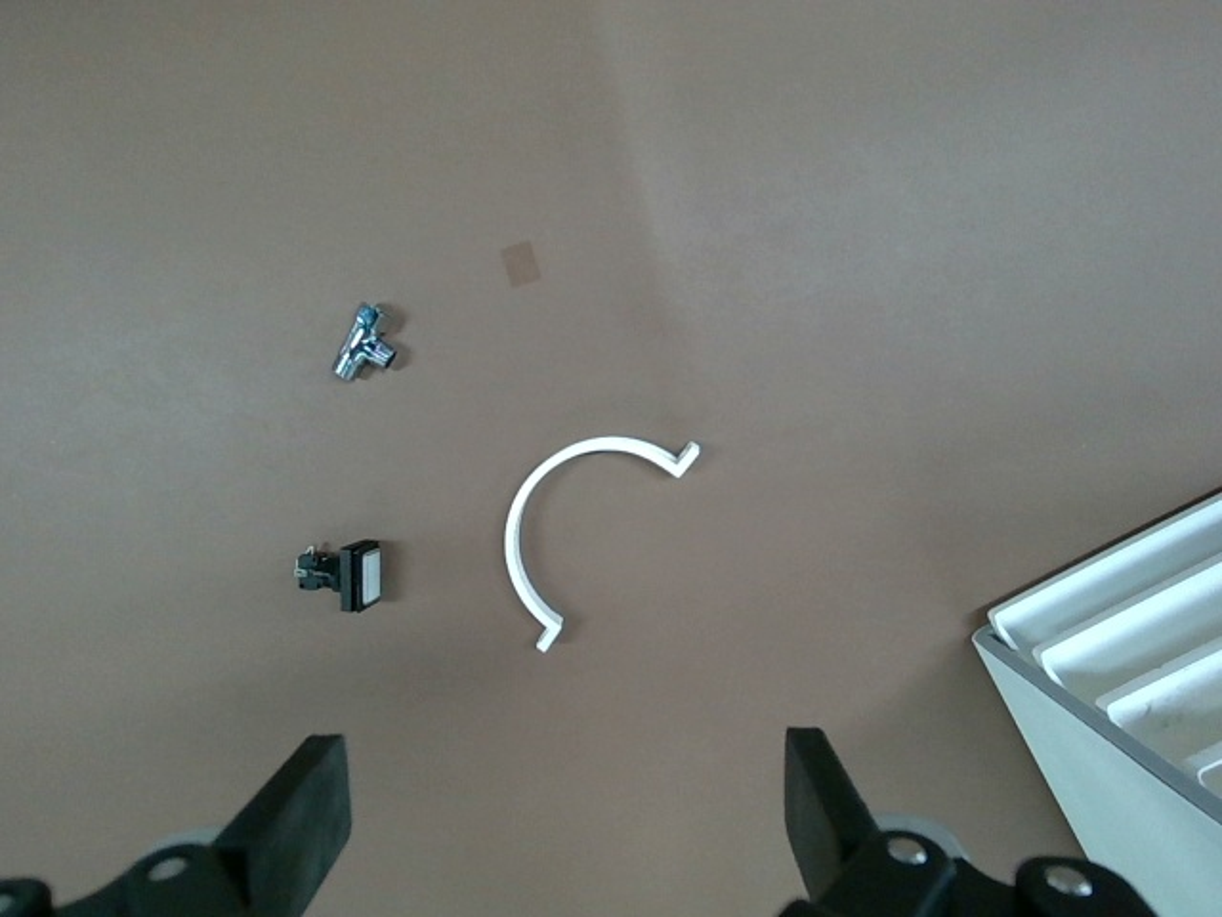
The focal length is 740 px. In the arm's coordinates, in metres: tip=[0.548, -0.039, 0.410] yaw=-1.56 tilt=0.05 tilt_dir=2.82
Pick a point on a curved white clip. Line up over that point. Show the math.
Curved white clip: pixel (514, 537)
Where the gripper would land: (612, 475)
Offset right in the image ≈ -0.075 m
Offset up in the image ≈ -0.045 m
Image right, in the arm's axes = (cos(yaw), sin(yaw)) = (cos(-1.56), sin(-1.56)) = (0.011, -1.000)
Image up, in the arm's axes = (-sin(yaw), cos(yaw)) = (1.000, 0.011)
Move = offset right · image right + offset up · image up = -0.075 · (0.011, -1.000) + (-0.045) · (1.000, 0.011) = (-0.046, 0.075) m
Target = tip + move = (0.548, -0.039) + (-0.046, 0.075) = (0.502, 0.036) m
Length of the move = √((-0.046)² + 0.075²) = 0.088 m
Already lined up (within 0.02 m)? 0.088 ≥ 0.02, so no
